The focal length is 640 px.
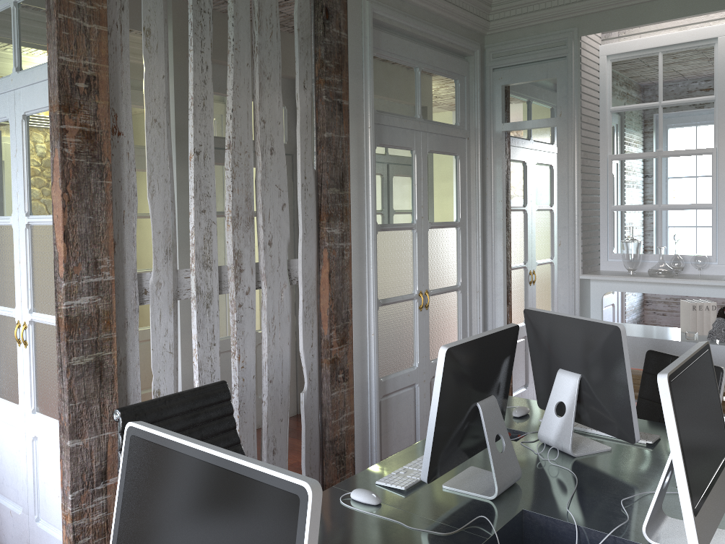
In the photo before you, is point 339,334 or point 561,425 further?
point 339,334

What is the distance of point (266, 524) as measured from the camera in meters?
0.97

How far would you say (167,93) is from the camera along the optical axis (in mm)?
2396

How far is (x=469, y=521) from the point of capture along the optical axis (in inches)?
72.3

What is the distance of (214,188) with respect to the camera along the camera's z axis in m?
2.58

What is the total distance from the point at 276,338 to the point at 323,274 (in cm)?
40

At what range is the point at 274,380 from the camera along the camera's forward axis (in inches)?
114

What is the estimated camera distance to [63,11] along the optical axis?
6.64 feet

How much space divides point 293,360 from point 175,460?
13.3 feet

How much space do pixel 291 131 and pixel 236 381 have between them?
2.76 m

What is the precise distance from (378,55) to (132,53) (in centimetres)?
232

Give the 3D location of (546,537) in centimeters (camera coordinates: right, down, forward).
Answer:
(53, 75, 187)

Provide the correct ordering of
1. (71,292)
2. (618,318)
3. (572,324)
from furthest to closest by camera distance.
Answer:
1. (618,318)
2. (572,324)
3. (71,292)

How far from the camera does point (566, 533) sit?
183cm

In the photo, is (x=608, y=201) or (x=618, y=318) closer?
(x=608, y=201)

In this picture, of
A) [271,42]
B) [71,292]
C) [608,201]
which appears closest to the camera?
[71,292]

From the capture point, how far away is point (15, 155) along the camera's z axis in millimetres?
2859

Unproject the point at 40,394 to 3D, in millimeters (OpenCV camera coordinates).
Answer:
(-1430, 544, 2883)

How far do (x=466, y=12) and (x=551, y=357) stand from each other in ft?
7.81

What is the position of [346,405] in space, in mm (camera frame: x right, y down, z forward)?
(-77, 666, 3240)

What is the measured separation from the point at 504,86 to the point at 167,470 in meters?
3.67

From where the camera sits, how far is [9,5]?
2.83m

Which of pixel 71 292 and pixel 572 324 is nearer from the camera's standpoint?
pixel 71 292
